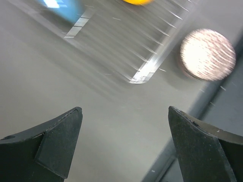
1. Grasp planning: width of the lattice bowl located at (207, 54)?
Roughly 12.1cm
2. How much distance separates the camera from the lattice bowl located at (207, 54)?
Roughly 32.7cm
